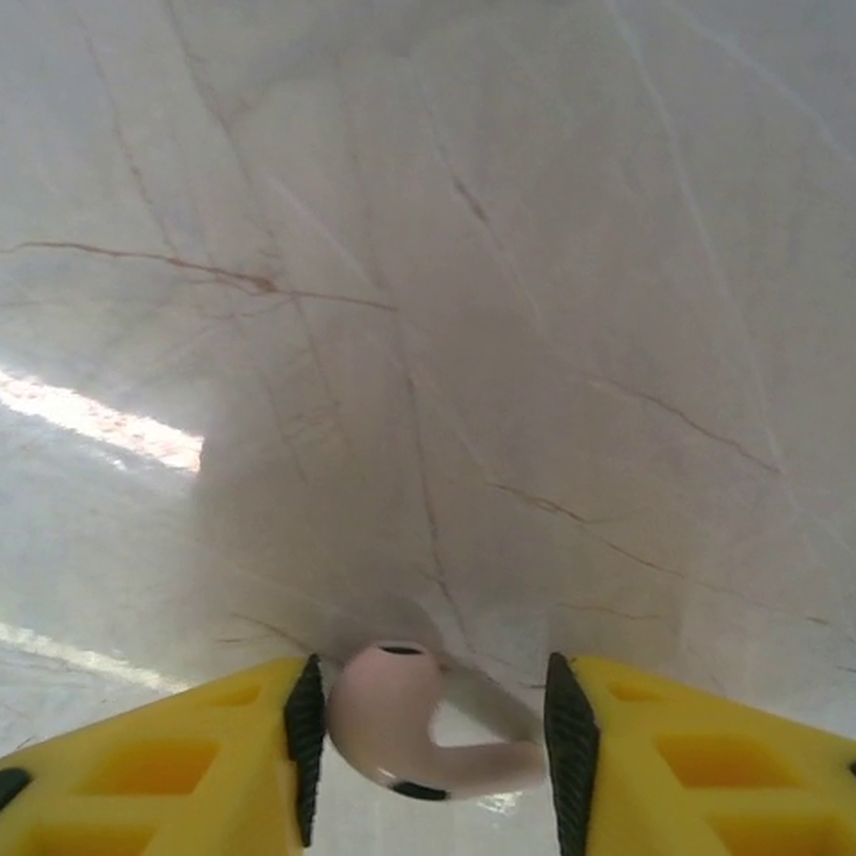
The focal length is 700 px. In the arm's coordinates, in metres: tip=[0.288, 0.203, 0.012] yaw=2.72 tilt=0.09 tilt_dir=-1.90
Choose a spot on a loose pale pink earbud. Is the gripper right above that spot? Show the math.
Loose pale pink earbud: at (386, 714)
Going straight down, the gripper lands at: (432, 694)
Error right in the image: about -0.006 m
Error up in the image: about 0.003 m
Image right, in the arm's axes = (cos(yaw), sin(yaw)) = (cos(2.72), sin(2.72)) = (-0.912, 0.409)
Image up, in the arm's axes = (-sin(yaw), cos(yaw)) = (-0.409, -0.912)
Move = error right * image right + error up * image up = -0.006 * (-0.912, 0.409) + 0.003 * (-0.409, -0.912) = (0.004, -0.005) m
New position = tip + move = (0.288, 0.203) + (0.004, -0.005) = (0.292, 0.198) m
Length of the move = sqrt(0.004^2 + (-0.005)^2) = 0.006 m
Lined up (within 0.02 m)? 0.006 < 0.02, so yes
